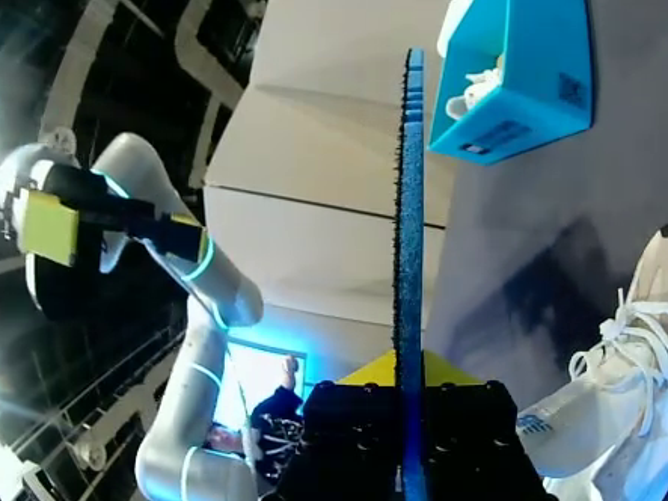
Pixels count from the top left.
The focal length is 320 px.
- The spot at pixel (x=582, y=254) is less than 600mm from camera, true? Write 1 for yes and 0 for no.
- 1
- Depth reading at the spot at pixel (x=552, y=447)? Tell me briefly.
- Its depth is about 111mm.
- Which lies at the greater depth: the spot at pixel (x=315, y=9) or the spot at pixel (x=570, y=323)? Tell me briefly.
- the spot at pixel (x=315, y=9)
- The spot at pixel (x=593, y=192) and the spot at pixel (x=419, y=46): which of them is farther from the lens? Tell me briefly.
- The spot at pixel (x=419, y=46), it's more distant.
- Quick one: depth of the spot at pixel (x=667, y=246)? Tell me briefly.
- About 125mm from the camera.
